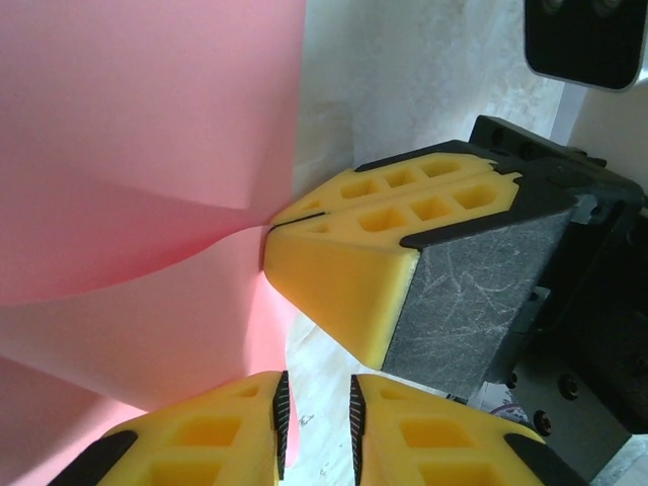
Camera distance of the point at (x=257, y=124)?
Maybe 99 millimetres.
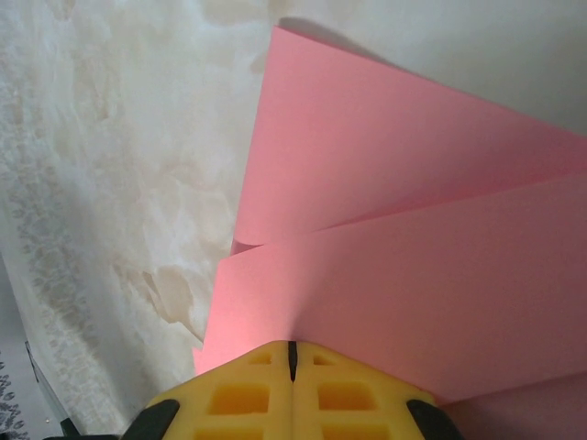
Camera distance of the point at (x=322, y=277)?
Maybe 80 millimetres.
